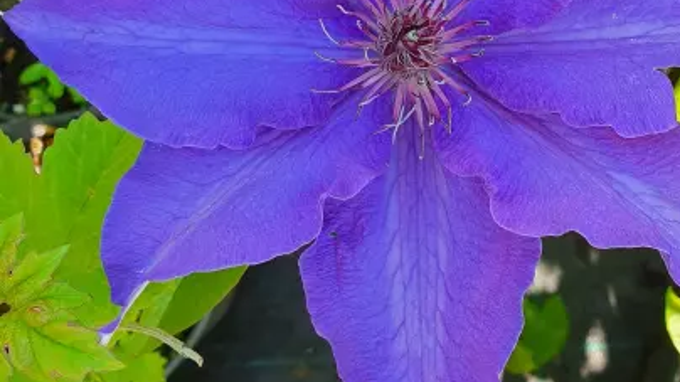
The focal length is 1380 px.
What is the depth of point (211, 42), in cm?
25.2
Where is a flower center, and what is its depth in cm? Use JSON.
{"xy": [409, 42], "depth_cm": 26.2}
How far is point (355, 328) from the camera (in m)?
0.259
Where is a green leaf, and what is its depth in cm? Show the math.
Location: (81, 202)
Edge pixels: (88, 113), (90, 323)
Size in the image = √((90 − 88)² + (323 − 113)²) = 210 px
Physical size ≈ 4.6 cm
Depth = focal length × physical size / size in the image = 1380 × 4.6 / 210 = 30.2 cm
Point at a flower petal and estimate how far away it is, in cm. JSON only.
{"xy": [419, 308], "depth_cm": 26.0}
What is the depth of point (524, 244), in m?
0.261
